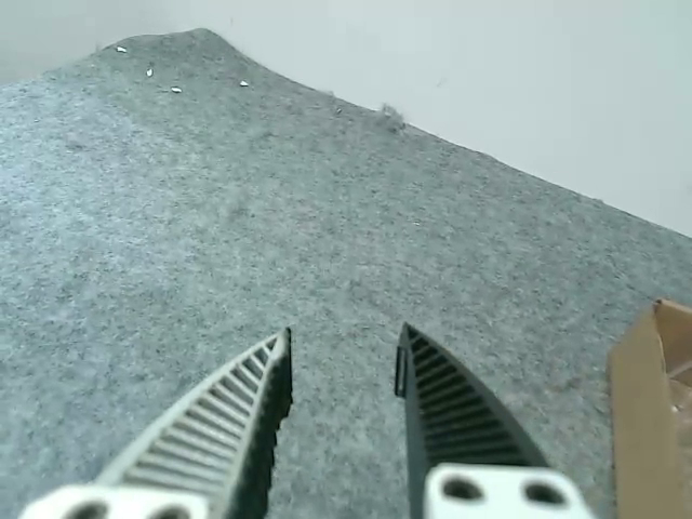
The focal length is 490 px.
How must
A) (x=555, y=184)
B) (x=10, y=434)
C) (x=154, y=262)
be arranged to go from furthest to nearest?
(x=555, y=184), (x=154, y=262), (x=10, y=434)

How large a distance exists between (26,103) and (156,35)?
17.0 cm

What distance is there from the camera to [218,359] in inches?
10.20

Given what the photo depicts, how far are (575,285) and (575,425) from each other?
119 millimetres

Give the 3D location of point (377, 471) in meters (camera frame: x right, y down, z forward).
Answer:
(0.016, 0.098, 0.229)

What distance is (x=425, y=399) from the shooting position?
10.6cm

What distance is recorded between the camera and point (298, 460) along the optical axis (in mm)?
227

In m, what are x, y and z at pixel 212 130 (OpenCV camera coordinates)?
(-0.114, -0.115, 0.425)

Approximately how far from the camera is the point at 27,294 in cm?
26.9

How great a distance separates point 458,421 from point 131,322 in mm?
219

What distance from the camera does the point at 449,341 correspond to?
0.294 m

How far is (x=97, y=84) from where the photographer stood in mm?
449

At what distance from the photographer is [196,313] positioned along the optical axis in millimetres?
279

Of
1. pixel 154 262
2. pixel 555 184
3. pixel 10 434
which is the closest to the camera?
pixel 10 434

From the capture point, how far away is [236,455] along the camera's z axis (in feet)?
0.289

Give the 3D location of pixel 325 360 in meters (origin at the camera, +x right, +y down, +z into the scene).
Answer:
(-0.010, 0.054, 0.270)

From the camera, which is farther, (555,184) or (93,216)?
(555,184)

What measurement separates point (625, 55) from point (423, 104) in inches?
6.71

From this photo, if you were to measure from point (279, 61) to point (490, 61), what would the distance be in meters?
0.223

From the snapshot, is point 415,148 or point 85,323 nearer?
point 85,323

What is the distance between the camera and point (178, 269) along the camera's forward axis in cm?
30.1

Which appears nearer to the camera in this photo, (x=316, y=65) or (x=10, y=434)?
(x=10, y=434)

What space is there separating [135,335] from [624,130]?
0.401 metres
